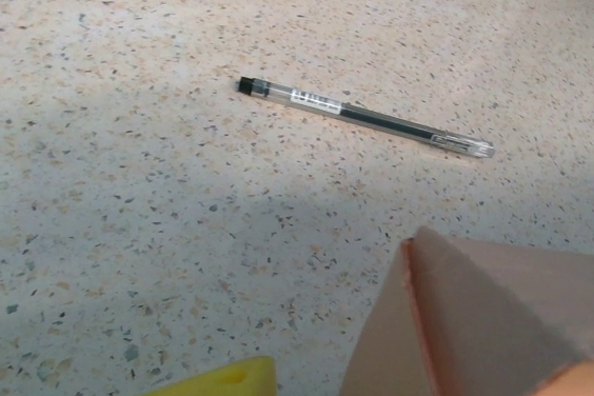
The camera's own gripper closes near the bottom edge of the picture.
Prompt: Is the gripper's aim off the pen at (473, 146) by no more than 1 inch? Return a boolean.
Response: false

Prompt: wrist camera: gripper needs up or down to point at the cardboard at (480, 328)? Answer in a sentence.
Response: Move up in the image.

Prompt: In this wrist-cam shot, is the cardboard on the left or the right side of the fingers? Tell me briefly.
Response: Right.

